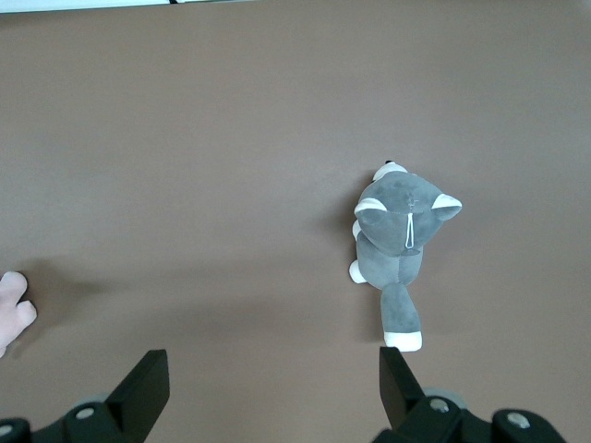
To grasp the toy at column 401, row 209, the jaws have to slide right.
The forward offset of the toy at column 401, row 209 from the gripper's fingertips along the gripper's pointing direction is 11.7 inches.
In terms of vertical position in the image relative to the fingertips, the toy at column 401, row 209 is further up.
